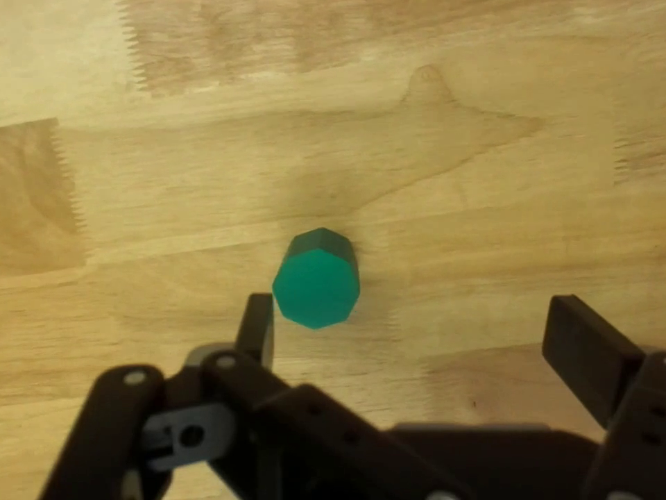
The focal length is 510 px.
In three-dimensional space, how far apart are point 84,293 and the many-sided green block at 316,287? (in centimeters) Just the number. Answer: 13.5
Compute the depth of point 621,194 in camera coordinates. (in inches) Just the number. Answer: 9.9
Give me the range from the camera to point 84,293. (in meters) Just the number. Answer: 0.271
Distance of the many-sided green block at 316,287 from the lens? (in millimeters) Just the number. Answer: 227
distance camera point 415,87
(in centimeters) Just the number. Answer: 24.0
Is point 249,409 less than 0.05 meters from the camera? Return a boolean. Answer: False
